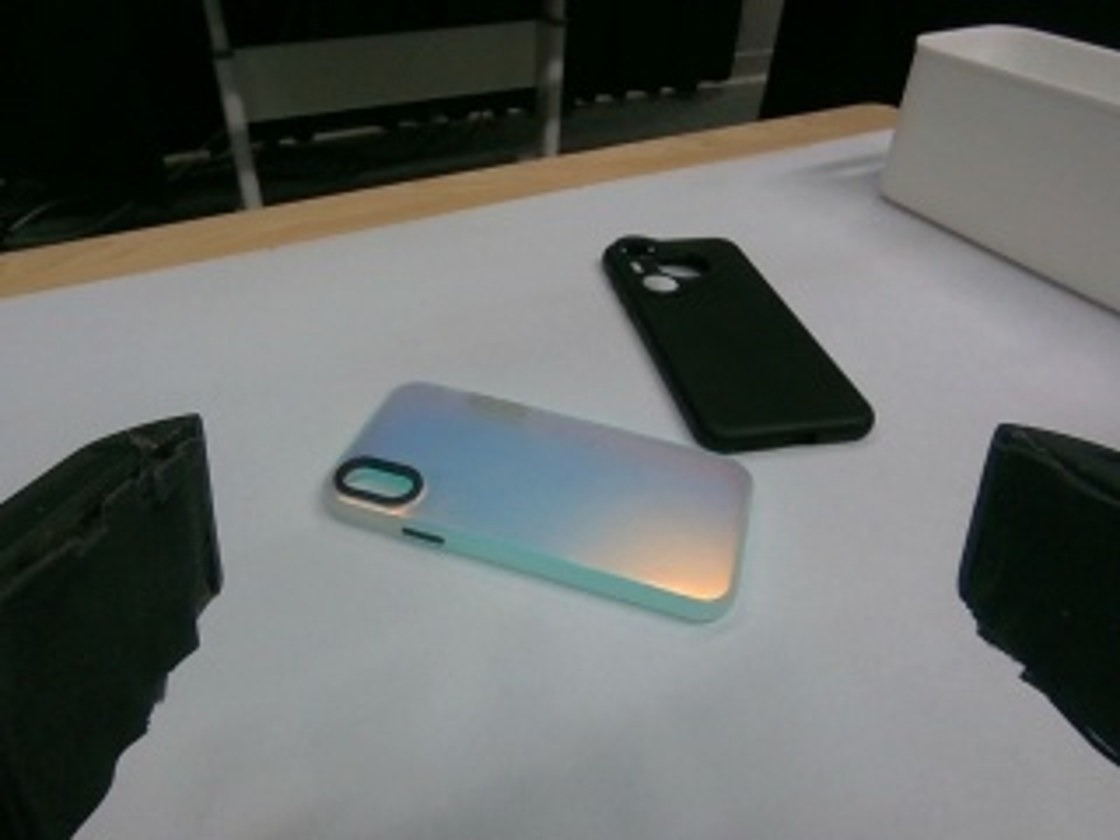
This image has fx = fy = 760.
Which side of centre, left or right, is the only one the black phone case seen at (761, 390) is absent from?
left
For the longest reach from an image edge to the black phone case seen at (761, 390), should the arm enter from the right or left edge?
left
